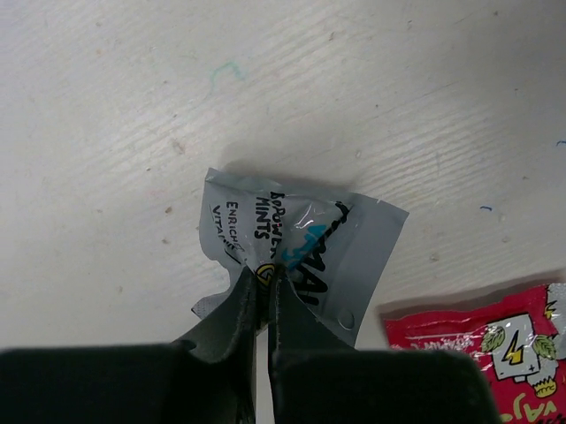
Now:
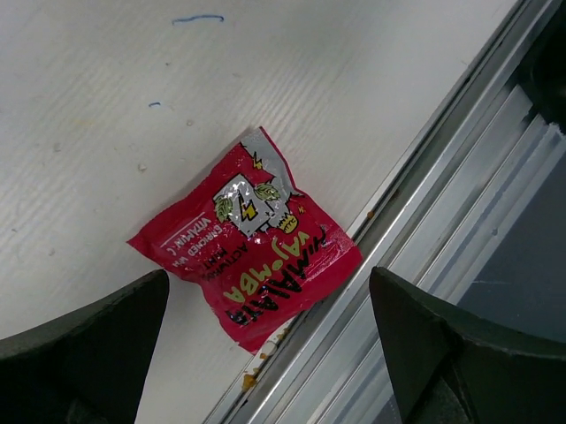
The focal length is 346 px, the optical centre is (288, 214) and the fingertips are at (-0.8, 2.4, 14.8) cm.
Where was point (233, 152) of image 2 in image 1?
[534, 290]
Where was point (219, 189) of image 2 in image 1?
[499, 319]
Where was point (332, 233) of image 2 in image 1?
out of view
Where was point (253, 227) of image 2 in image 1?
[509, 372]
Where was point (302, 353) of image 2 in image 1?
out of view
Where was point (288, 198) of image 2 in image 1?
[559, 362]
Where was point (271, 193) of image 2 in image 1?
[548, 349]
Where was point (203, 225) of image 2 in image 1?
[463, 345]
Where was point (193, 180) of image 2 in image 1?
[479, 298]
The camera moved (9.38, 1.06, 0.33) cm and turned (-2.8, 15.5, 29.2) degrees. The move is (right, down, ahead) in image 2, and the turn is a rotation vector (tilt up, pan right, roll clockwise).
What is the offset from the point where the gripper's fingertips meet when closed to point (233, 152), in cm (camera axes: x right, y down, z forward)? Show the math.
Same point in image 1: (534, 290)
Lens distortion: small
With the camera's turn undone = (534, 290) rotated by (2.8, -15.5, -29.2) degrees = (417, 174)
Shift in x = 417 - 233 = 184 px
Pixels from centre = 417 - 288 = 129 px
Depth = (focal length * move right - pixels from centre * move ahead) / shift = (346 * 9.38 - 129 * 0.33) / 184 = (3245.48 - 42.57) / 184 = 3202.91 / 184 = 17.4 cm
Right of the camera = (x - centre x) * depth / focal length = (233 - 288) * 17.4 / 346 = -2.8 cm
Down from the camera = (y - centre y) * depth / focal length = (152 - 214) * 17.4 / 346 = -3.1 cm
Offset = (right, down, depth) - fingertips = (-2.8, -3.1, 17.4) - (-0.8, 2.4, 14.8) = (-2.0, -5.5, 2.6) cm
Between the fingers? no
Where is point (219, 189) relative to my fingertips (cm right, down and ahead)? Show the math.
Same point in image 1: (499, 319)
Lens distortion: small
With the camera's turn undone = (499, 319) rotated by (2.8, -15.5, -29.2) degrees = (405, 210)
Shift in x = 405 - 219 = 186 px
Pixels from centre = 405 - 288 = 117 px
Depth = (focal length * move right - pixels from centre * move ahead) / shift = (346 * 9.38 - 117 * 0.33) / 186 = (3245.48 - 38.61) / 186 = 3206.87 / 186 = 17.2 cm
Right of the camera = (x - centre x) * depth / focal length = (219 - 288) * 17.2 / 346 = -3.4 cm
Down from the camera = (y - centre y) * depth / focal length = (189 - 214) * 17.2 / 346 = -1.2 cm
Offset = (right, down, depth) - fingertips = (-3.4, -1.2, 17.2) - (-0.8, 2.4, 14.8) = (-2.6, -3.6, 2.4) cm
Between the fingers? no
